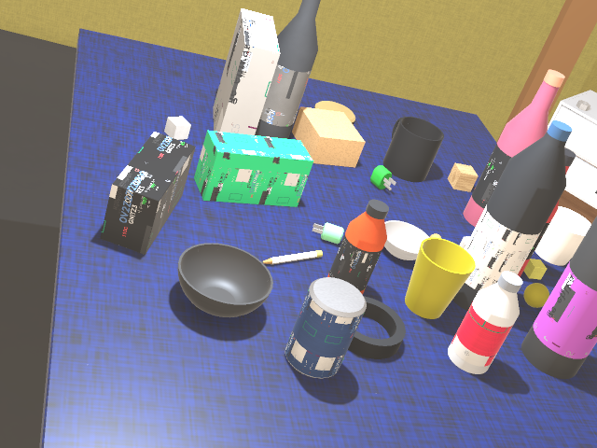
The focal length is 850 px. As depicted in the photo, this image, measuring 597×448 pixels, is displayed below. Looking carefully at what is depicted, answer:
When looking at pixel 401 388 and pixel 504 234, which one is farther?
pixel 504 234

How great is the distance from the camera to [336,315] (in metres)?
1.015

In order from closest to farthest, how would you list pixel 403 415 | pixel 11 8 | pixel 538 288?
pixel 403 415 → pixel 538 288 → pixel 11 8

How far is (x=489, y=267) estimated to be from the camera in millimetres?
1263

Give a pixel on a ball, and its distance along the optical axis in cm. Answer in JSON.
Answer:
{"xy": [536, 295], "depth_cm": 134.9}

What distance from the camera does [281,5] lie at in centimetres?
363.4

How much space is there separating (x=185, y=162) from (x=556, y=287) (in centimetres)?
55.9

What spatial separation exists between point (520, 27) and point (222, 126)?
2670 millimetres

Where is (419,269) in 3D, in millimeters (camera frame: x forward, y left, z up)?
(1227, -173, -65)

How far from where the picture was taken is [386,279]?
1.310 m

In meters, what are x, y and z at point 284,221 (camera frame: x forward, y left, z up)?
(1.358, 0.022, 0.004)

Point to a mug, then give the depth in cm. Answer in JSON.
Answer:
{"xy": [412, 149], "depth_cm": 157.7}

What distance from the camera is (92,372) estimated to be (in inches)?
38.03

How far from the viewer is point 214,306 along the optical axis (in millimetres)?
1068

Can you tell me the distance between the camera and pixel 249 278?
3.821ft

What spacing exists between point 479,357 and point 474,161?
705 mm

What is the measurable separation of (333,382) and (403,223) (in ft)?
1.338

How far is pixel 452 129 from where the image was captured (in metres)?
1.892

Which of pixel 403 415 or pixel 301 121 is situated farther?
pixel 301 121
